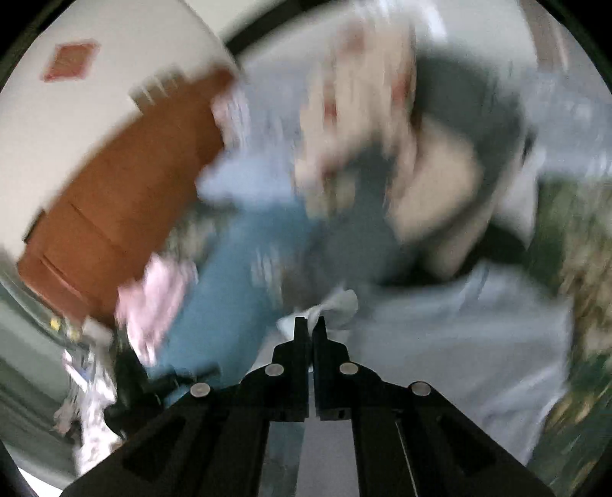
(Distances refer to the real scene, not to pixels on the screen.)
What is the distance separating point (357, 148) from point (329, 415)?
246 millimetres

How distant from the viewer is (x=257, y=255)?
1.714ft

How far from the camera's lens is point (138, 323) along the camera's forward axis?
50.2 centimetres

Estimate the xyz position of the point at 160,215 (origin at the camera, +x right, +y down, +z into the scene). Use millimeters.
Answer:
(-718, -225, 996)

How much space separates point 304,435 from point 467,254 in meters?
0.297

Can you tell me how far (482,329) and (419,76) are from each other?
1.007ft

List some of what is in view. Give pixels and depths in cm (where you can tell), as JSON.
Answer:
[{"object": "pink garment", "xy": [153, 298], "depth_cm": 52.8}, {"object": "wooden headboard", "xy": [126, 199], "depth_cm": 84.0}, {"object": "green flowered bedspread", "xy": [581, 249]}]

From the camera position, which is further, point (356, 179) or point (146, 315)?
point (146, 315)

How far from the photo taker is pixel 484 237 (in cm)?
22.6

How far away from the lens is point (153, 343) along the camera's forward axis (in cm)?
49.9

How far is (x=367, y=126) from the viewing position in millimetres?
206

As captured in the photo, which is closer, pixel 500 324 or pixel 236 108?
pixel 500 324

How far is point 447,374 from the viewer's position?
0.668 feet

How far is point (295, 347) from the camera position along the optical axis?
9.6cm

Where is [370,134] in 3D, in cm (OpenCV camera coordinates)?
(6.8, -13.2, 21.6)

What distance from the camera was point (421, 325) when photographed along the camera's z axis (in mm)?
253

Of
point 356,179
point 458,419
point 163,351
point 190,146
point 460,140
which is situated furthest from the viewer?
point 190,146

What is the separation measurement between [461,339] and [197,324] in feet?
1.671
